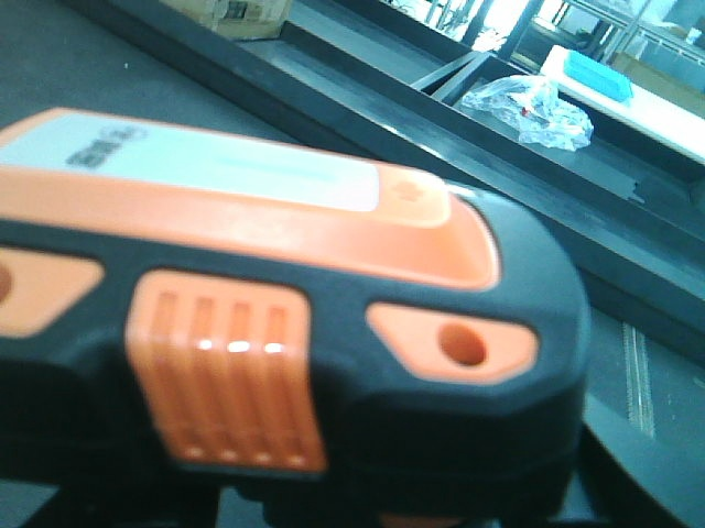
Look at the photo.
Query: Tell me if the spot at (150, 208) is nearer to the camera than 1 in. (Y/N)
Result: N
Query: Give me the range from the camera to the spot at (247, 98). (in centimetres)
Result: about 77.2 cm
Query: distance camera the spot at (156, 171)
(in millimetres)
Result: about 76 mm
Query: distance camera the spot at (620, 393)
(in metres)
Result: about 0.587 m
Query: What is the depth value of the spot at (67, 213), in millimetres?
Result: about 66 mm
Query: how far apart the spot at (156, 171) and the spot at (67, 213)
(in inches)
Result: about 0.5 in
